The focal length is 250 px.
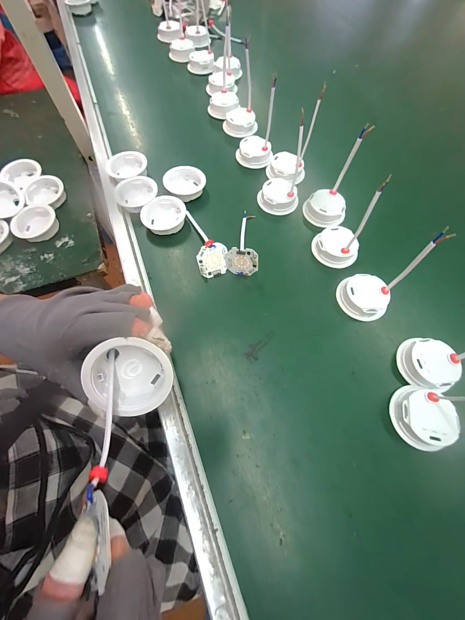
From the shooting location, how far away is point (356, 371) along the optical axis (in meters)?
0.329

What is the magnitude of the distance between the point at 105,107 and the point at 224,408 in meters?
0.698

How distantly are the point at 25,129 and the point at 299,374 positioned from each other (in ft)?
2.639

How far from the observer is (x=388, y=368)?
1.085 ft

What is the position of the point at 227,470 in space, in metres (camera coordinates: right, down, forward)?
(-0.005, 0.181, 0.277)

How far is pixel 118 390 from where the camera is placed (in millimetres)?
228

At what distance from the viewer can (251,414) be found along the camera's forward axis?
30.3 cm

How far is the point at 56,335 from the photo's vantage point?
194 millimetres

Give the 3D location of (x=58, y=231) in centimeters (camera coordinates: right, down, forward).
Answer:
(-31.0, -13.9, 44.3)

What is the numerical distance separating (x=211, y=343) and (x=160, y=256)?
6.64 inches

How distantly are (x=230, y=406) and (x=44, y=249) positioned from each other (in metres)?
0.413

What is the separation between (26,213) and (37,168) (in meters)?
0.117

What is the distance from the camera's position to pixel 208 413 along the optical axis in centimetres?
30.0

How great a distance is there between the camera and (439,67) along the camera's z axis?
1.263 m

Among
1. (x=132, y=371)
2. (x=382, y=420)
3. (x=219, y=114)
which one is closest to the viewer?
(x=132, y=371)

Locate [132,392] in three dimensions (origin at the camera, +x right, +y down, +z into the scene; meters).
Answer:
(-0.094, 0.078, 0.233)

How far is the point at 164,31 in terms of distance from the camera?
69.5 centimetres

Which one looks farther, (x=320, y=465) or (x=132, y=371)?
(x=320, y=465)

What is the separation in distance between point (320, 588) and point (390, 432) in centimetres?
28.9

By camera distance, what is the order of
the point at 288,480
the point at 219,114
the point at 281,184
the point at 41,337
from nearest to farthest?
the point at 41,337 < the point at 288,480 < the point at 281,184 < the point at 219,114

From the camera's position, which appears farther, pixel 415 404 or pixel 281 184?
pixel 281 184

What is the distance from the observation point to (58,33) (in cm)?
106.3

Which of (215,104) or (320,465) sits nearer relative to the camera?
(320,465)
